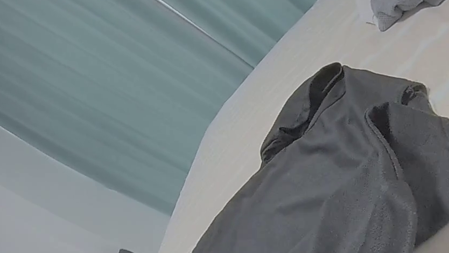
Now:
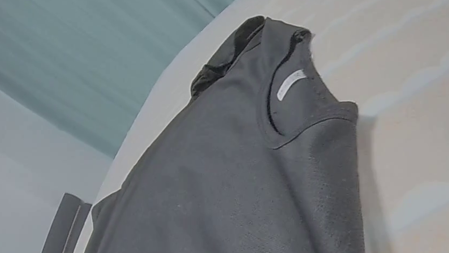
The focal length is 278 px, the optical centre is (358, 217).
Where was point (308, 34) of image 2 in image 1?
[422, 87]
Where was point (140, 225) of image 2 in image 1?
out of view
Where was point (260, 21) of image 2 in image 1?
[336, 69]
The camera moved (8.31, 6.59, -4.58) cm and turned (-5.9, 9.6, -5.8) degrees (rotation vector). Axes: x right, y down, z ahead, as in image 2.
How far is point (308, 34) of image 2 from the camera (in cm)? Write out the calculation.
Match in image 1: (422, 87)
Lens distortion: too large to triangulate
Estimated depth ≈ 26.0 cm
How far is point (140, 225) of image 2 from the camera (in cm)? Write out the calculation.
Match in image 1: out of view, so can't triangulate
Estimated depth ≈ 27.4 cm
